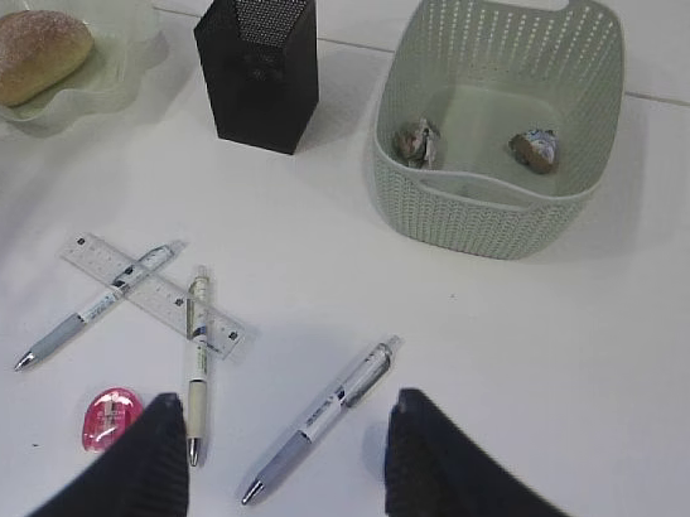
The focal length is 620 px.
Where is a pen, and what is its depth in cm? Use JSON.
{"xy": [352, 390], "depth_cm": 40.8}
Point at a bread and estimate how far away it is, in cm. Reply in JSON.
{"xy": [32, 49], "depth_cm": 54.8}
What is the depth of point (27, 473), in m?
0.404
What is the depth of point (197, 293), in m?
0.456
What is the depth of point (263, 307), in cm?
45.6
